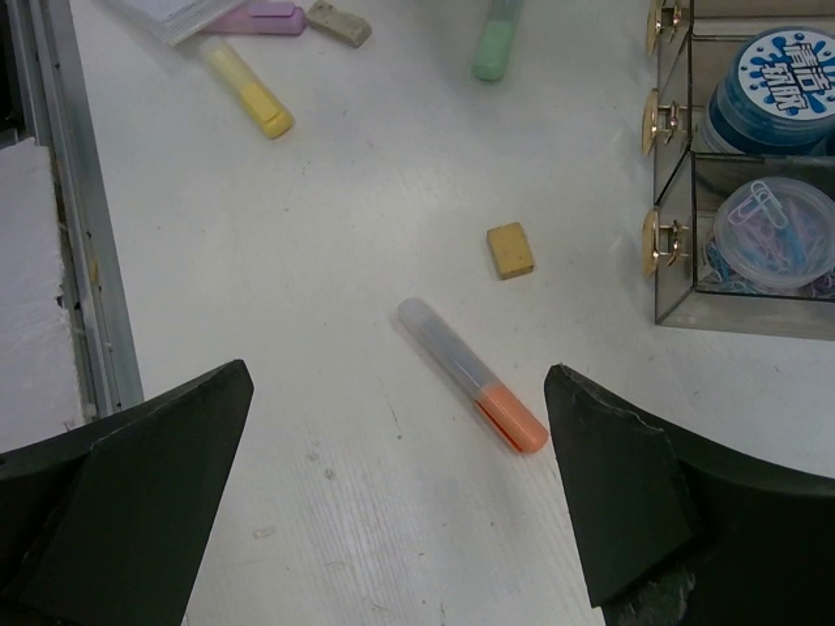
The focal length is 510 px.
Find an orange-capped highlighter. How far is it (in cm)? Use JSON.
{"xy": [502, 410], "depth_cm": 28.9}
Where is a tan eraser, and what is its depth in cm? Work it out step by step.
Location: (509, 241)
Edges: (503, 226), (518, 275)
Apparent size = sqrt((518 - 503)^2 + (275 - 226)^2) = 51 px
Physical size ≈ 3.4 cm
Depth = focal length * physical size / apparent size = 510 * 3.4 / 51 = 34.0 cm
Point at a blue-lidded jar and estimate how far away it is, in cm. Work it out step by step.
Location: (773, 104)
Edges: (767, 31), (767, 153)
Apparent size = 153 - 31 = 122 px
Physical size ≈ 6.6 cm
Depth = focal length * physical size / apparent size = 510 * 6.6 / 122 = 27.6 cm
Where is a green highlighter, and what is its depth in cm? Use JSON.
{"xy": [491, 51], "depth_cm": 37.1}
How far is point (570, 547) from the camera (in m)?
0.279
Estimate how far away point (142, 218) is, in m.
0.390
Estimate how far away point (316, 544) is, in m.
0.299
